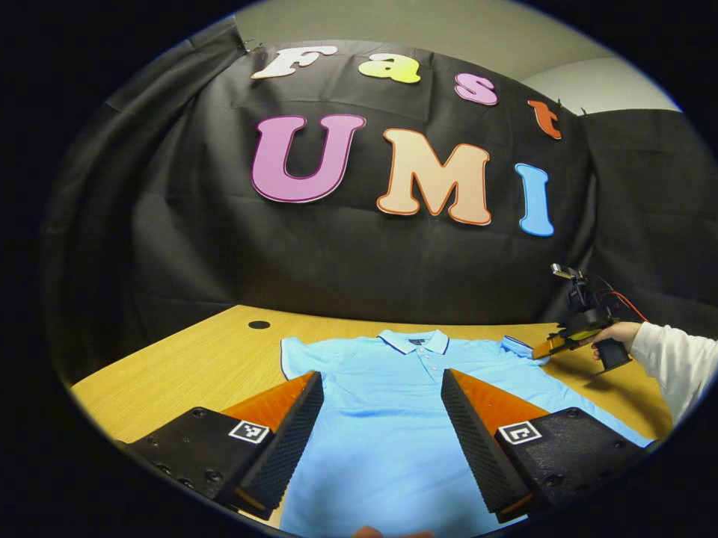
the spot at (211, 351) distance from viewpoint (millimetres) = 351
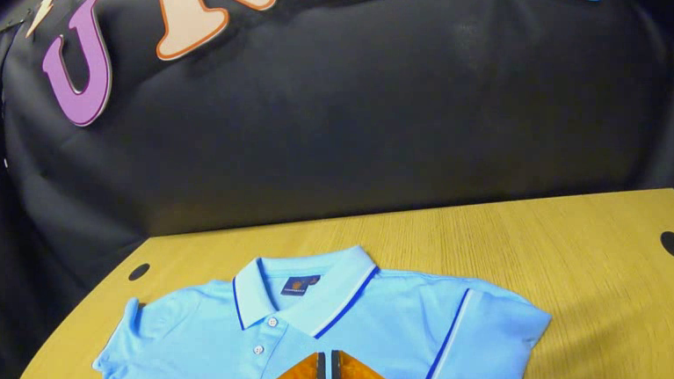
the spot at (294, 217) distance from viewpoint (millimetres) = 441
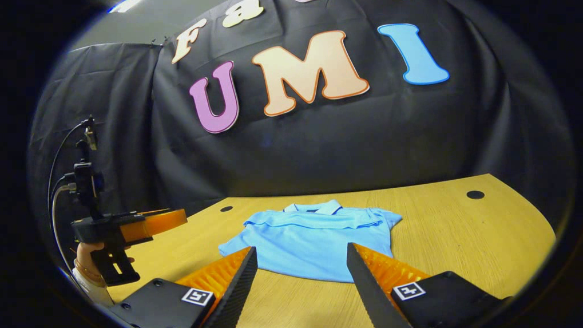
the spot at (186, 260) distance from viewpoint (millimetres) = 322
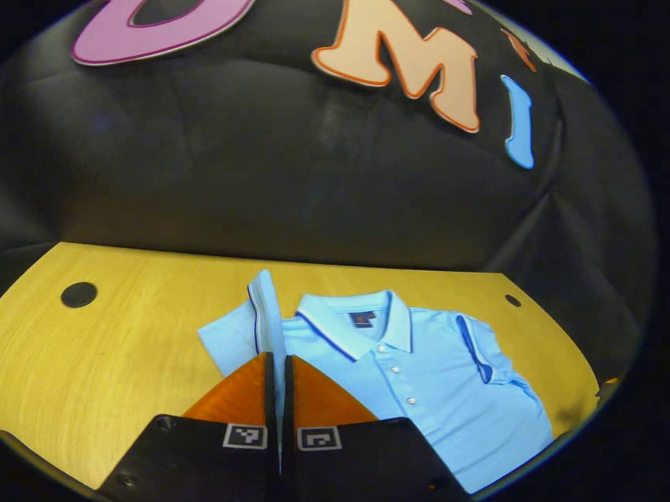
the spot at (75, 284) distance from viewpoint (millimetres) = 184
